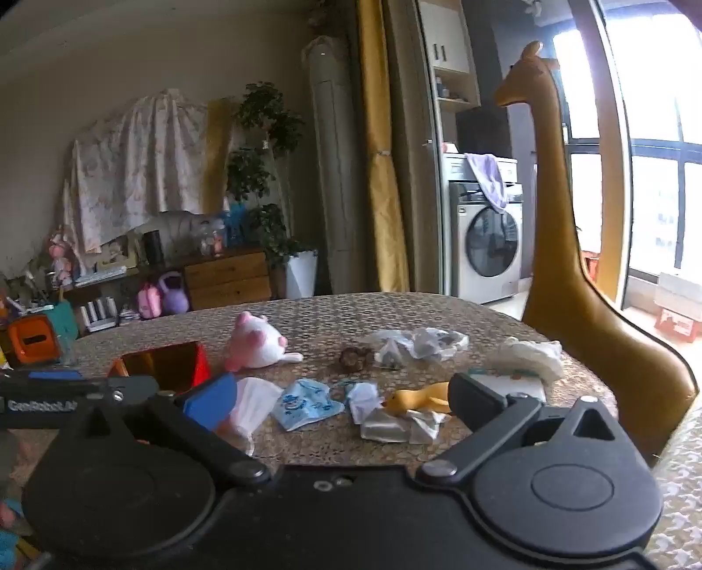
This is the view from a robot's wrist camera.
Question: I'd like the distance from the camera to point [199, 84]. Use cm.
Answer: 170 centimeters

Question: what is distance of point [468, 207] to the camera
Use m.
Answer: 1.87 meters

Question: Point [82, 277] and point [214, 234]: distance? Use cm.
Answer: 103 centimeters

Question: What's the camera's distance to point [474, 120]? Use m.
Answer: 2.19 meters

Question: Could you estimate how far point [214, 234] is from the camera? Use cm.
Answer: 194 centimeters

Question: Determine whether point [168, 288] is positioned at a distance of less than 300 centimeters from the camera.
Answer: yep

